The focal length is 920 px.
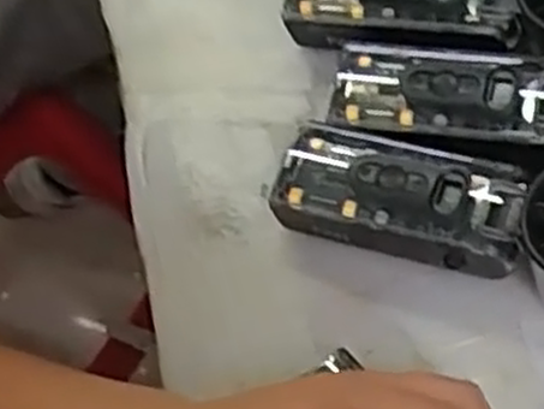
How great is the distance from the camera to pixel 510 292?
381 mm

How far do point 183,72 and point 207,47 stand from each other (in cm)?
1.9

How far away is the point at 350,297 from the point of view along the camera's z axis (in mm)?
400

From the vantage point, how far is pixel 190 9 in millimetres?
495

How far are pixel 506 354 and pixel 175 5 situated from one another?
0.816 feet

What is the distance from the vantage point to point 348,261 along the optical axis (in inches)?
15.98

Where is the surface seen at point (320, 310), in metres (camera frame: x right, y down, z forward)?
(0.021, 0.046, 0.402)

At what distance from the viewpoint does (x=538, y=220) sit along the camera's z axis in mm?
346

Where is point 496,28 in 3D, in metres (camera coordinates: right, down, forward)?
(0.099, -0.078, 0.405)

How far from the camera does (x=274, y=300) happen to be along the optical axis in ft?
1.334

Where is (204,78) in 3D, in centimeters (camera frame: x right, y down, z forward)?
(-2.9, -5.9, 46.8)

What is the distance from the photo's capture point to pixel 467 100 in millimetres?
391

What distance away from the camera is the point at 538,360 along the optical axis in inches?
14.36

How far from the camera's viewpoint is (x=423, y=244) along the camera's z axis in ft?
1.268

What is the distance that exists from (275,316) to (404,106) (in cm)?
10.7
